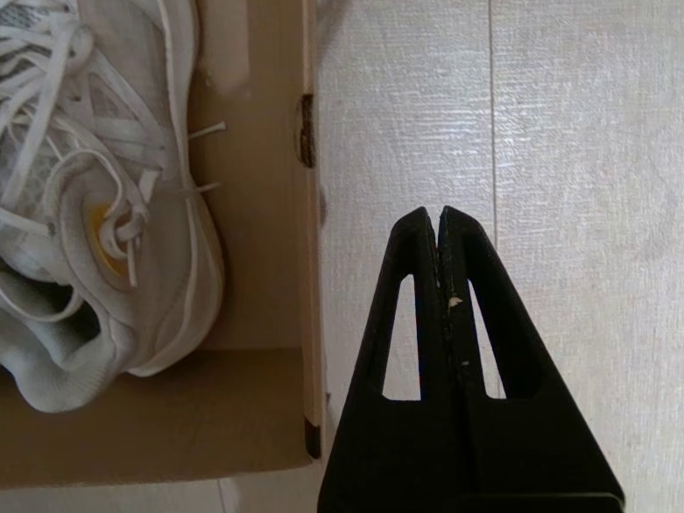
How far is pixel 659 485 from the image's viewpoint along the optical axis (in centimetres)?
42.5

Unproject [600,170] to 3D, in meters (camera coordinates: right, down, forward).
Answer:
(0.164, -0.055, 0.343)

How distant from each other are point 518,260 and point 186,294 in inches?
8.14

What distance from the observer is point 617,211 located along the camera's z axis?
1.152 ft

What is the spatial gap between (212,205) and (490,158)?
0.17 m

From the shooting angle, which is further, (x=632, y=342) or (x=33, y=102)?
(x=632, y=342)

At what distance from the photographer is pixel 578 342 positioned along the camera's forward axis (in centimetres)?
38.2

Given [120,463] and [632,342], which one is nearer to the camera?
[120,463]

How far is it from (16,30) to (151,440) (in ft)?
0.65

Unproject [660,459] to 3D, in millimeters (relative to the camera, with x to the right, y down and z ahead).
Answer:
(246, 157, 416)

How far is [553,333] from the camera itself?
1.243 feet

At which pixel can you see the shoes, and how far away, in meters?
(81, 165), 0.256 meters

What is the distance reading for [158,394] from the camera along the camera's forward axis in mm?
305

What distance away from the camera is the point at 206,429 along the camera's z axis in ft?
0.93

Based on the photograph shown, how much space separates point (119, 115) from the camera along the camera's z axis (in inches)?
10.62

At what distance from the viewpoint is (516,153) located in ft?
1.11

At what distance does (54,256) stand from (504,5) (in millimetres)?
266
